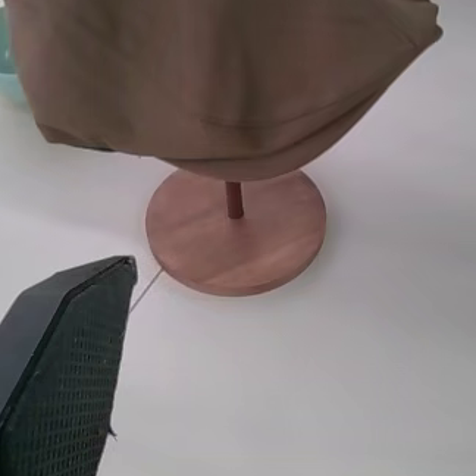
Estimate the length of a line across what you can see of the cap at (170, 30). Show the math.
True size ≈ 20.2 cm
Opposite edges: (11, 30), (440, 30)
Apparent size = 440 − 11 = 429 px
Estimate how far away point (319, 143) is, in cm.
27.2
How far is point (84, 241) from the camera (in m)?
0.435
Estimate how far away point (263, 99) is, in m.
0.259
